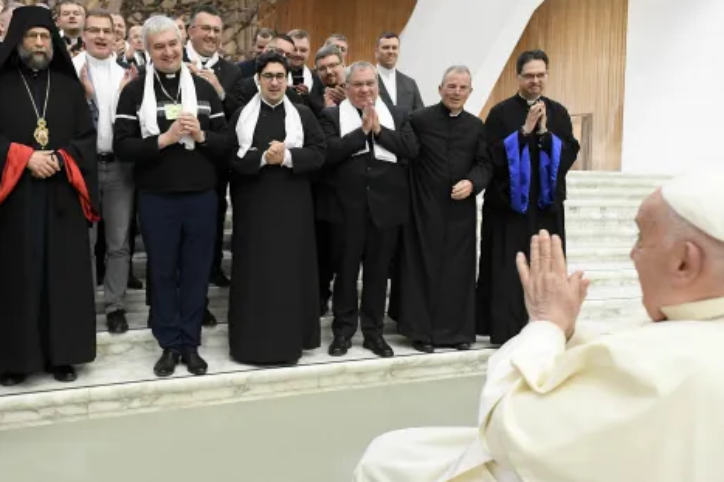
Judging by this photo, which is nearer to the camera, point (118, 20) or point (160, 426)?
point (160, 426)

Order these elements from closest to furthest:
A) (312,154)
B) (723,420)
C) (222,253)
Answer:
(723,420), (312,154), (222,253)

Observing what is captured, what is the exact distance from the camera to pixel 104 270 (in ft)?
16.1

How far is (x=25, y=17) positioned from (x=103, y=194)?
1.22 metres

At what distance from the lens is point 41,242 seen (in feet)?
12.3

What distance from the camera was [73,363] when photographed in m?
3.86

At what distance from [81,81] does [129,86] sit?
13.4 inches

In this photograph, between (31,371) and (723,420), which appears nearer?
(723,420)

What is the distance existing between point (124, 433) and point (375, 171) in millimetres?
2277

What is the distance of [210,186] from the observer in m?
4.15

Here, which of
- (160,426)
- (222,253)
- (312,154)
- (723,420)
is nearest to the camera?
(723,420)

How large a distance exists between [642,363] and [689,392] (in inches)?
3.5

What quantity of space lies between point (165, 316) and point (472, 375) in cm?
211

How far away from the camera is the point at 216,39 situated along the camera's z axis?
5.09m

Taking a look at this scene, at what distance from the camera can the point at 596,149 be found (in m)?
15.7

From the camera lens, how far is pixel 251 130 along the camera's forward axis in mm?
4349

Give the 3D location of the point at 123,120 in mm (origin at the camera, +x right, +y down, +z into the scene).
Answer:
(-1404, -711, 4044)

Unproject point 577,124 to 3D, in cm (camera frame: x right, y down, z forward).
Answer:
(475, -259, 1616)

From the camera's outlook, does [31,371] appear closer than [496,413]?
No

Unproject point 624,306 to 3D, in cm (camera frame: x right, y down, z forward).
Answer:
(228, 57, 645)

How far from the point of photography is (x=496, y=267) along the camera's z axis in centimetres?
520

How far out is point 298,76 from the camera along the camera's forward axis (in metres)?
5.47

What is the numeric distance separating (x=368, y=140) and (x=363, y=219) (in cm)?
53
